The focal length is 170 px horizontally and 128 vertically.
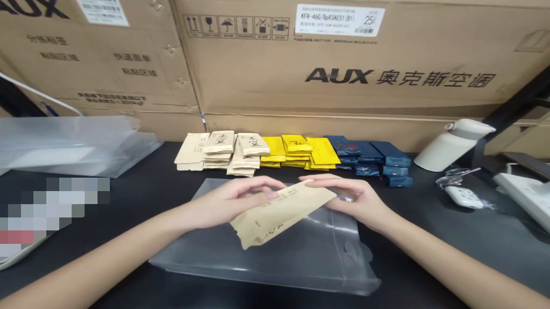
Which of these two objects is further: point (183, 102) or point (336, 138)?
point (336, 138)

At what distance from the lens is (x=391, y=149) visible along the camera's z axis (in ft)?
1.348

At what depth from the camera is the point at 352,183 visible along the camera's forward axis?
25.2 cm

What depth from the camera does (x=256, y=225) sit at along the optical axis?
19.6 cm

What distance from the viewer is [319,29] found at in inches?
10.27

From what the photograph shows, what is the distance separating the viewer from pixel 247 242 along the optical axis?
18.9 centimetres

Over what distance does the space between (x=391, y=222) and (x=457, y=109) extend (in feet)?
1.403

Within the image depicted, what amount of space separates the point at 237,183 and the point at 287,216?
8.0 centimetres

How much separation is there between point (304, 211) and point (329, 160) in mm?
187

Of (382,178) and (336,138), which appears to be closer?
(382,178)

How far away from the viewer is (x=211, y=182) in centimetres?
30.5

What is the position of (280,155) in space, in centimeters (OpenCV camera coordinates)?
(1.3, 0.3, 38.1)

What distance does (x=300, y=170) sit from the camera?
0.413 m

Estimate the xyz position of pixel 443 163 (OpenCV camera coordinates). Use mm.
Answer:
(425, 30, 421)

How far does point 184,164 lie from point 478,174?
753mm

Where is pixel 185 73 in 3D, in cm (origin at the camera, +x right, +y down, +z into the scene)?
(-18.5, -22.1, 33.5)

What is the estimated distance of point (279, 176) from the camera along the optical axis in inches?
16.59

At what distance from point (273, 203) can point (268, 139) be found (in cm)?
24.9

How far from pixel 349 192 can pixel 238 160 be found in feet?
0.711

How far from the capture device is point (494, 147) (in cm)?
51.6

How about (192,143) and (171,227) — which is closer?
(171,227)
